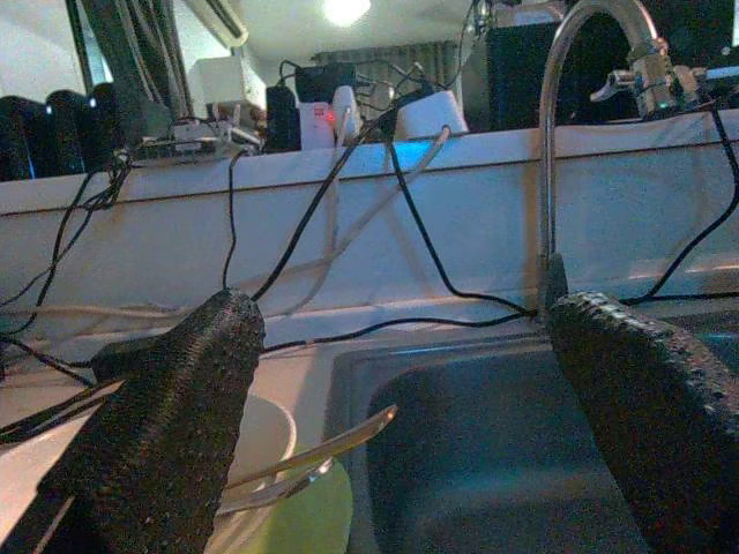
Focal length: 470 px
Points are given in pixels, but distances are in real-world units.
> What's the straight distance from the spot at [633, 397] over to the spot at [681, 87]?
0.337 meters
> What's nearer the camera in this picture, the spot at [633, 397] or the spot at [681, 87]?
the spot at [633, 397]
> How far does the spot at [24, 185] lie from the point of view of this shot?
0.540 meters
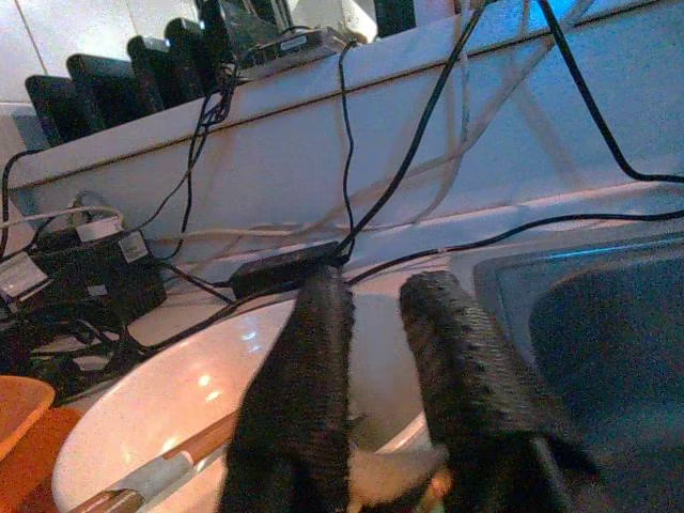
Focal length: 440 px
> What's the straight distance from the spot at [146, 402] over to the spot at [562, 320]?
0.309 meters
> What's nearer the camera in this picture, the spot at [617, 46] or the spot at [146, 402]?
the spot at [146, 402]
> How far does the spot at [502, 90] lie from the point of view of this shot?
0.410 meters
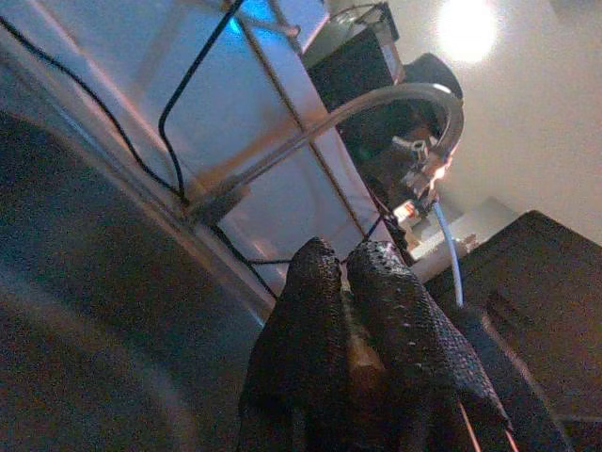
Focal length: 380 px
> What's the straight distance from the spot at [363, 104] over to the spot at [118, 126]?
0.270 meters
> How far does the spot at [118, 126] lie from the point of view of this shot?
0.411 meters
